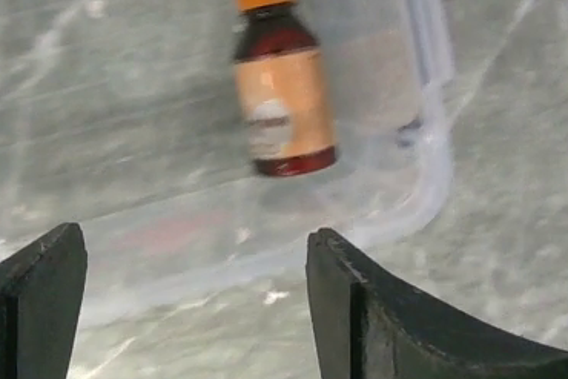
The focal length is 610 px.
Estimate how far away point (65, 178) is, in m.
0.33
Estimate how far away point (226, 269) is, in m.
0.35
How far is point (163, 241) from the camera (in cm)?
34.0
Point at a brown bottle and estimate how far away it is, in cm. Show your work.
Position in the image: (277, 54)
Endpoints: (236, 81), (319, 66)
Apparent size = √((319 − 236)² + (81 − 66)²) = 84 px
Real size ≈ 4.1 cm
Depth = focal length × real size / apparent size = 610 × 4.1 / 84 = 29.8 cm
